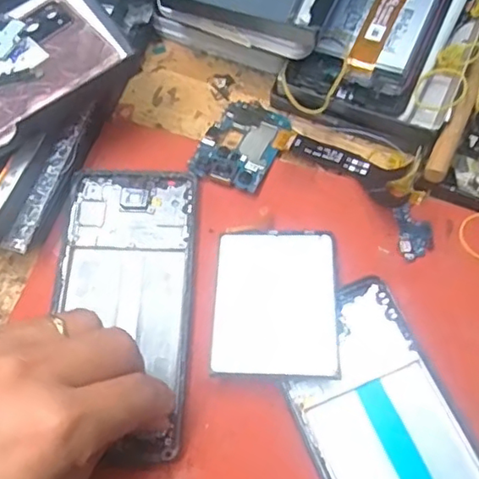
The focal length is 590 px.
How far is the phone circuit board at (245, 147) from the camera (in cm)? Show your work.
Edge pixels: (261, 106), (221, 181)
True span ≈ 5.2 cm
Span in pixels = √((261 − 221)² + (181 − 106)²) = 85 px
Depth = focal length × true span ÷ span in pixels = 590 × 5.2 ÷ 85 = 36.1 cm
